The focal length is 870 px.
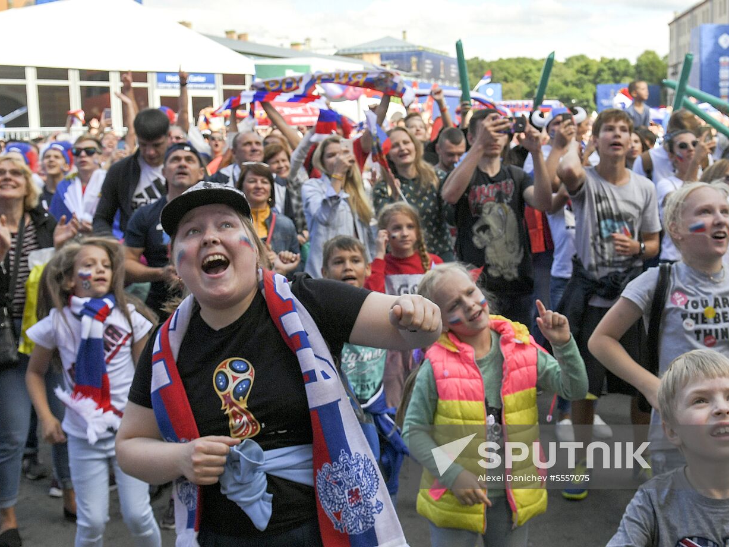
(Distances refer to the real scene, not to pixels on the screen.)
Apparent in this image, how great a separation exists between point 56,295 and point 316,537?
8.35ft

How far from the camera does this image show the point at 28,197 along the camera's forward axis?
513 centimetres

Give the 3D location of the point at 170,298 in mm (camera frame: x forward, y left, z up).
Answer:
(5208, 1160, -148)

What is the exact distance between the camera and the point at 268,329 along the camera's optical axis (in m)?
2.27

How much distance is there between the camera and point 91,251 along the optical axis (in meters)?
4.25

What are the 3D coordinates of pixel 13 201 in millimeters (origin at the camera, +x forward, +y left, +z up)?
(5106, 2051, 419)

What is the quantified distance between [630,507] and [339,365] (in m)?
0.90

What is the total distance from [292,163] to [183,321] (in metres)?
5.39

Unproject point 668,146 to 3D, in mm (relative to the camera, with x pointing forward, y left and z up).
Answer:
(6455, -2280, 951)

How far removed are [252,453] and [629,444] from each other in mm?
3564

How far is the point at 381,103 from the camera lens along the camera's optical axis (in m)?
7.60

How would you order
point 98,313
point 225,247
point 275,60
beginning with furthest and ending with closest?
point 275,60 → point 98,313 → point 225,247

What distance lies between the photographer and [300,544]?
219cm

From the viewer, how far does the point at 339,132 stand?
28.0ft

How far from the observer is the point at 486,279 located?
5710 mm

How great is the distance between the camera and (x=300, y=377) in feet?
7.33

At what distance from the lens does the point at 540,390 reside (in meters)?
3.59

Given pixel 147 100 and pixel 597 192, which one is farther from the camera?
pixel 147 100

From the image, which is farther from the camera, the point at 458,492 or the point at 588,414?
the point at 588,414

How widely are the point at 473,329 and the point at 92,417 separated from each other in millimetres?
1833

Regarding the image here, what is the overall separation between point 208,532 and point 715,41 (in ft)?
109

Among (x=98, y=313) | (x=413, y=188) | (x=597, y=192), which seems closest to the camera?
(x=98, y=313)

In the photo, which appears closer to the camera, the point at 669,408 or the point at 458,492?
the point at 669,408
